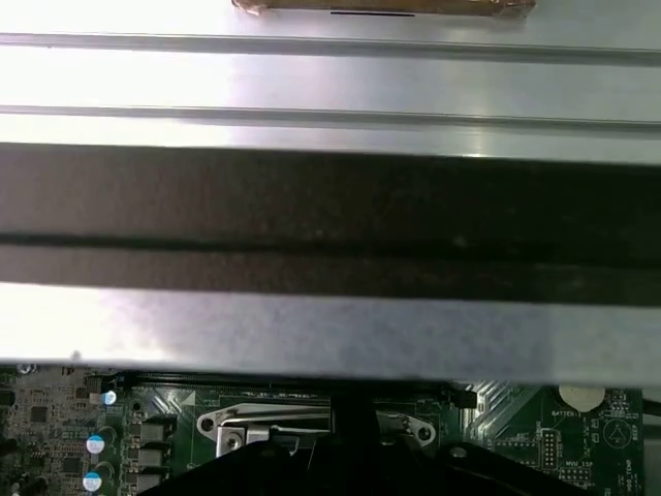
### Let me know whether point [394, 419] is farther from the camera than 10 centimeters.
Yep

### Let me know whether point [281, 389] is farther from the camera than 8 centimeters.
Yep

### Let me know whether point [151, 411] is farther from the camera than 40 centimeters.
Nope

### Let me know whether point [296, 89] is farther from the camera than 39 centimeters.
Nope

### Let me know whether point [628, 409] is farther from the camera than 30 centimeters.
Nope

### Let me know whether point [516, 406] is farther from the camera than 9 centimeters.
Yep

